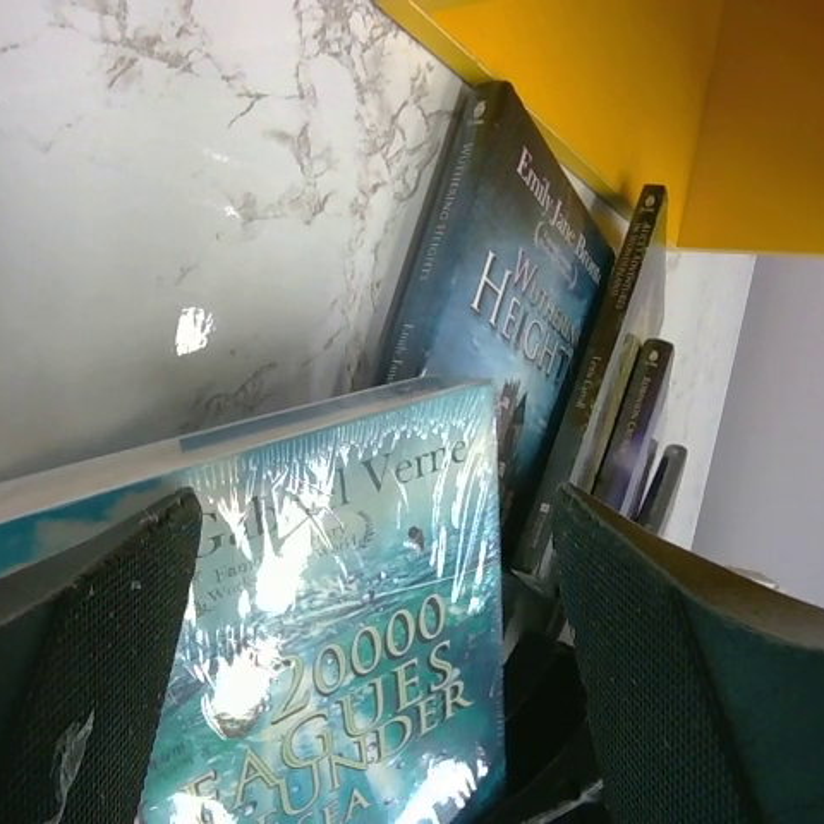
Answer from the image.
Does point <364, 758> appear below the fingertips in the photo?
Yes.
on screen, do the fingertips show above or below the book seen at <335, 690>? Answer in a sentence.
The fingertips appear above the book seen at <335, 690> in the frame.
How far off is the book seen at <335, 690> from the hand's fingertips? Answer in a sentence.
The book seen at <335, 690> is 2.8in away.
